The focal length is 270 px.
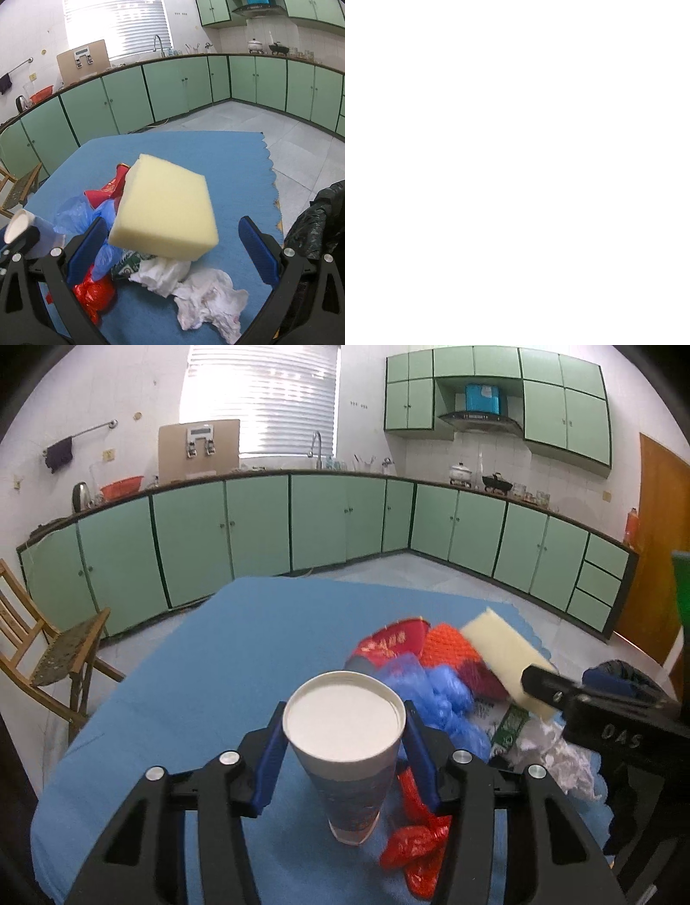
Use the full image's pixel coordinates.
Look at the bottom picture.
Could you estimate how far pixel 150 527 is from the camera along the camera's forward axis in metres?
1.016

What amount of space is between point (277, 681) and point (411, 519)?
2.498 metres

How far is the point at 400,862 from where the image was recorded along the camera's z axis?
0.101m

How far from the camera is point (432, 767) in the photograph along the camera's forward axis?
7.5 cm

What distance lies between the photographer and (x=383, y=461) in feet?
7.753

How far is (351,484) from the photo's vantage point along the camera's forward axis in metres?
1.716

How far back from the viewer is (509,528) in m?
1.670

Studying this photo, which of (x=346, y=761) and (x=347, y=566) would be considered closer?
(x=346, y=761)

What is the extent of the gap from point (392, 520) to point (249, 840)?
7.960 feet

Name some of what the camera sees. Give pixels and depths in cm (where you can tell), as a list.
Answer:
- blue plastic bag (436, 695): 18.7 cm
- blue table mat (224, 647): 31.1 cm
- red wrapper (415, 845): 10.5 cm
- red cup (388, 642): 27.0 cm
- wooden chair (48, 647)
- white paper cup (352, 748): 9.3 cm

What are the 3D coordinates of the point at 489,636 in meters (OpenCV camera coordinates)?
(0.113, -0.001, 0.187)

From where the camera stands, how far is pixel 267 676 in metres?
0.273

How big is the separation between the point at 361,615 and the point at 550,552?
6.433 ft

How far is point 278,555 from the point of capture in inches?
65.04

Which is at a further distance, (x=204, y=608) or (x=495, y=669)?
(x=204, y=608)

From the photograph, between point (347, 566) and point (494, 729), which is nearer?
point (494, 729)

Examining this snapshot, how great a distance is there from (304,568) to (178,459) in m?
1.193

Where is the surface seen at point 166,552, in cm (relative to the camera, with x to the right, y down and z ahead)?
(-97.5, -46.9, 114.5)
